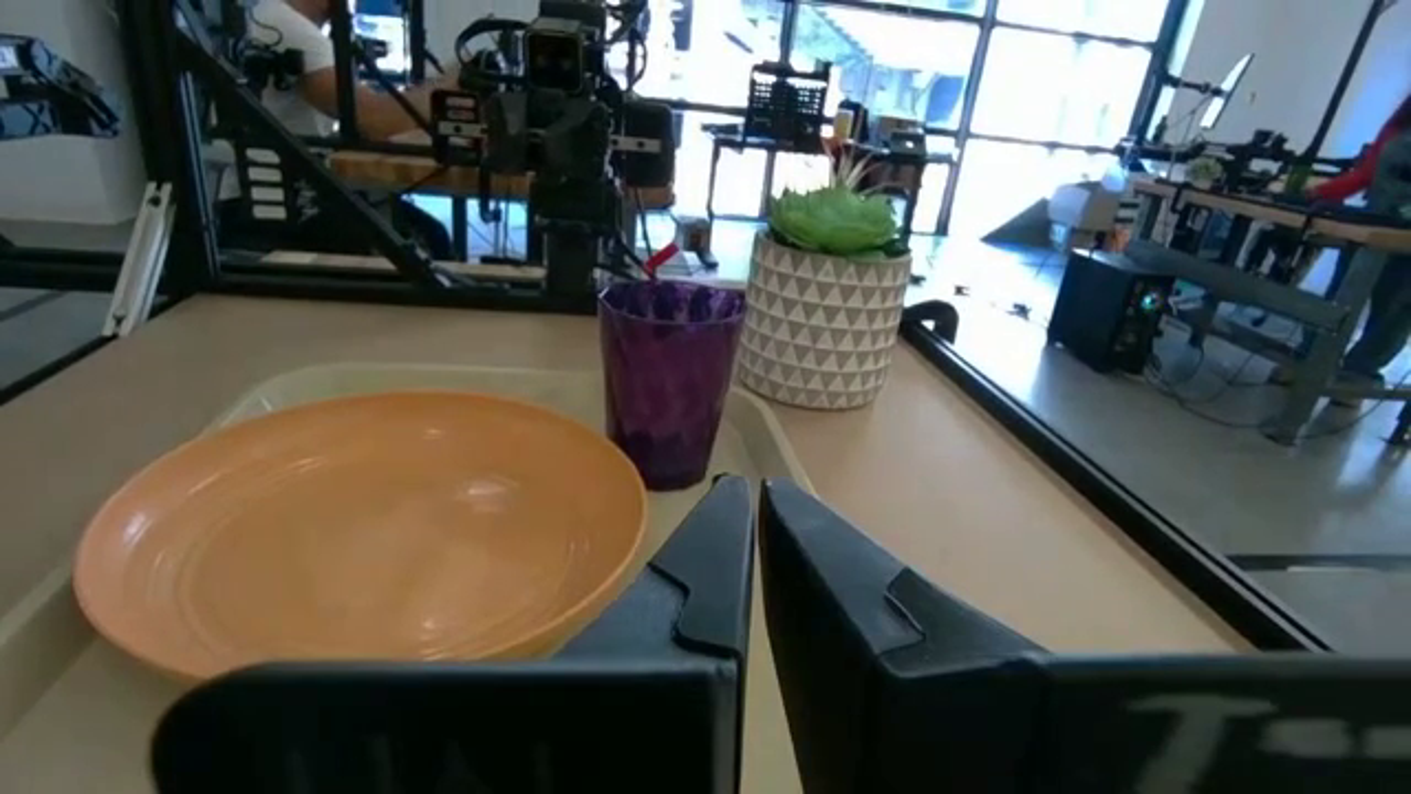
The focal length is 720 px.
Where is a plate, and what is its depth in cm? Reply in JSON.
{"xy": [380, 528], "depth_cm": 39.4}
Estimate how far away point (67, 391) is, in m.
0.516
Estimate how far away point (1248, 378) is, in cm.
391.7
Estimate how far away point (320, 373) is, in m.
0.539
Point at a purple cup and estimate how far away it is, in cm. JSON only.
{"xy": [649, 378], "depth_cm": 42.4}
